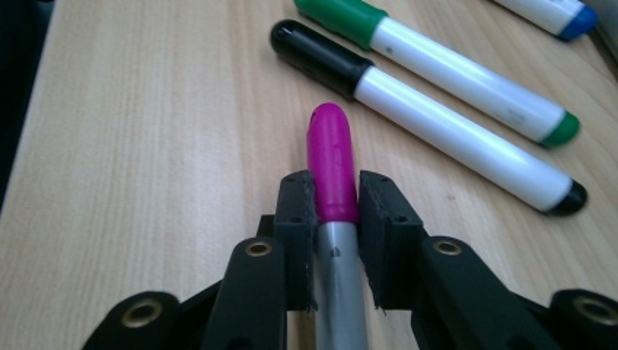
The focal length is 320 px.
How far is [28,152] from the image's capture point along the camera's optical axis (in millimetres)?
120

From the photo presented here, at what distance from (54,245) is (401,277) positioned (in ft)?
0.366

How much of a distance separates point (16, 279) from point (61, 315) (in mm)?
20

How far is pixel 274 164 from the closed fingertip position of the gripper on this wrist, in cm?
2.6

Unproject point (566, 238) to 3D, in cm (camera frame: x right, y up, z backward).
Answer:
(9.4, -2.3, -11.5)

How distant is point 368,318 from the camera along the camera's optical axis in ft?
0.270

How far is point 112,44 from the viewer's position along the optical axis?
144mm

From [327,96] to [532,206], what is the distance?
0.091m

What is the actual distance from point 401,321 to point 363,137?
0.228 feet

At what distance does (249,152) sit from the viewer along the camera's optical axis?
0.407 feet

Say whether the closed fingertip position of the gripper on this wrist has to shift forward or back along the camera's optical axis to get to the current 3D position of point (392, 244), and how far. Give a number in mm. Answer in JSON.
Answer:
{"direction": "back", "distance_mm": 39}

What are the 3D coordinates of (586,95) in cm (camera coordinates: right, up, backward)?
(12.7, 3.6, -14.4)

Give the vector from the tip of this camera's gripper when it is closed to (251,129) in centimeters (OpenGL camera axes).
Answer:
(-3.2, 2.5, -1.6)

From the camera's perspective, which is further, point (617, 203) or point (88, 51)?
point (88, 51)

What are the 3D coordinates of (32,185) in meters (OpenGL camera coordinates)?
(-0.100, -0.004, -0.114)

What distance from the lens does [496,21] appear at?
162 millimetres

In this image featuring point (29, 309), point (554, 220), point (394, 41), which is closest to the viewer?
point (29, 309)

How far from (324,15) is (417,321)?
133 millimetres

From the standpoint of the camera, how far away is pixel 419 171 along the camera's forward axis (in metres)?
0.124

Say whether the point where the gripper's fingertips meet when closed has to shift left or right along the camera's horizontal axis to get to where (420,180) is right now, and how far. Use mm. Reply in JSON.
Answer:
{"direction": "right", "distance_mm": 34}

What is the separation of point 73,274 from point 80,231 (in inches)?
0.58

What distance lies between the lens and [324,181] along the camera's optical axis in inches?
3.77

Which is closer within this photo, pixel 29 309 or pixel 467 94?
pixel 29 309

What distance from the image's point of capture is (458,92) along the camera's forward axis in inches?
5.24

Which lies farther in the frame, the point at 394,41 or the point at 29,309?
the point at 394,41

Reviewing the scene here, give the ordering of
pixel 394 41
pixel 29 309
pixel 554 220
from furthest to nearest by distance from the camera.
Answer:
1. pixel 394 41
2. pixel 554 220
3. pixel 29 309

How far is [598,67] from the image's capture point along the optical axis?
0.151 metres
